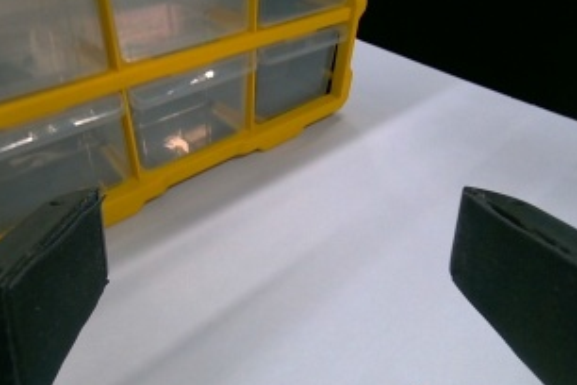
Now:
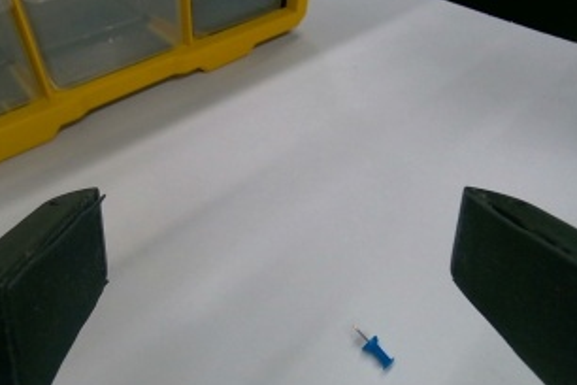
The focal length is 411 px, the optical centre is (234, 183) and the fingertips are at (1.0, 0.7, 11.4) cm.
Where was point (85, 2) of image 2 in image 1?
[176, 104]
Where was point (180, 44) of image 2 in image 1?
[242, 129]
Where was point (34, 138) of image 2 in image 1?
[123, 212]
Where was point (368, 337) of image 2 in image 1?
out of view
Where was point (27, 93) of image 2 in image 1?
[120, 175]
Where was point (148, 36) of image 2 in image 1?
[219, 126]
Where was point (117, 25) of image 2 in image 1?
[197, 120]
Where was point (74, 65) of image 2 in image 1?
[160, 153]
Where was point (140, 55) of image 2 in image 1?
[211, 141]
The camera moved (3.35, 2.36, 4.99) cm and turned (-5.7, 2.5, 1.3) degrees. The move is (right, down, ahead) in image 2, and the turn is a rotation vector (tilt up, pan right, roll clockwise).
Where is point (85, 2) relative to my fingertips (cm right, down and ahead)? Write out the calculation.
In image 1: (176, 104)
Lens distortion: small
Corrected for the turn = (176, 104) rotated by (5.7, -2.5, -1.3) degrees = (154, 61)
Parallax in x = 154 - 85 = 69 px
Pixels from centre = 154 - 234 = -80 px
Depth = (focal length * move right - pixels from centre * move ahead) / parallax = (411 * 3.35 - (-80) * 4.99) / 69 = (1376.85 - (-399.2)) / 69 = 1776.05 / 69 = 25.7 cm
Right of the camera = (x - centre x) * depth / focal length = (85 - 234) * 25.7 / 411 = -9.3 cm
Down from the camera = (y - centre y) * depth / focal length = (2 - 183) * 25.7 / 411 = -11.3 cm
From the fingertips = (right, down, depth) - fingertips = (-9.3, -11.3, 25.7) - (1.0, 0.7, 11.4) = (-10.3, -12.0, 14.3) cm
Between the fingers? no
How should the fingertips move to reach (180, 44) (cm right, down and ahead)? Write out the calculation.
In image 1: (242, 129)
Lens distortion: small
Corrected for the turn = (242, 129) rotated by (5.7, -2.5, -1.3) degrees = (222, 87)
Parallax in y = 87 - 44 = 43 px
Pixels from centre = 87 - 183 = -96 px
Depth = (focal length * move down - pixels from centre * move ahead) / parallax = (411 * 2.36 - (-96) * 4.99) / 43 = (969.96 - (-479.04)) / 43 = 1449 / 43 = 33.7 cm
Right of the camera = (x - centre x) * depth / focal length = (180 - 234) * 33.7 / 411 = -4.4 cm
Down from the camera = (y - centre y) * depth / focal length = (44 - 183) * 33.7 / 411 = -11.4 cm
From the fingertips = (right, down, depth) - fingertips = (-4.4, -11.4, 33.7) - (1.0, 0.7, 11.4) = (-5.4, -12.1, 22.3) cm
Between the fingers? no
